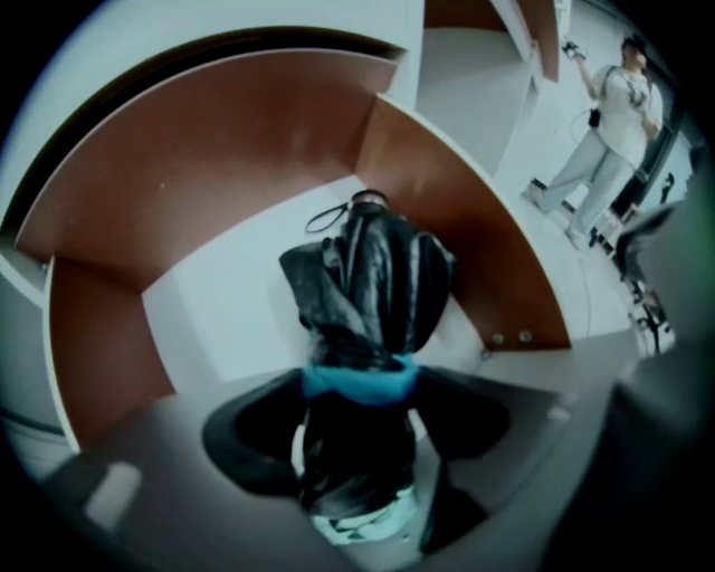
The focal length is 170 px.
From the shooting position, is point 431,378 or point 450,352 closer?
point 431,378

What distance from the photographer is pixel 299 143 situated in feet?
0.353

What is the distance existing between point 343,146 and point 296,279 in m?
0.138

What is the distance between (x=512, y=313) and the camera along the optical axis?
0.116m

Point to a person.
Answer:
(609, 113)

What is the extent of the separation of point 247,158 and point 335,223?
0.094 meters

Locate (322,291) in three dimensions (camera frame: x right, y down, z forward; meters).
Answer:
(-0.022, 0.002, 0.101)

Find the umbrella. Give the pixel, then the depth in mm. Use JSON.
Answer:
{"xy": [374, 292], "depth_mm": 100}

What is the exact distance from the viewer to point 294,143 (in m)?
0.105

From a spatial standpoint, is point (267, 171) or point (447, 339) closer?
point (267, 171)

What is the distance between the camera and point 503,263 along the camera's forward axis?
10.5 cm

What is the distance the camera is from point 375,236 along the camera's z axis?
11.0cm

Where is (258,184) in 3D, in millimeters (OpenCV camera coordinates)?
(-85, -87, 118)

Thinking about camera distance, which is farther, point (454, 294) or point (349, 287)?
point (454, 294)

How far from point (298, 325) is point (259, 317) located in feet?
0.105

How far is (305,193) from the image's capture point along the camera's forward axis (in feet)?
0.529

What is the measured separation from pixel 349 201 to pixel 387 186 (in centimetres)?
4.3

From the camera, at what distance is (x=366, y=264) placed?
10.4 centimetres

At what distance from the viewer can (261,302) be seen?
0.408 feet
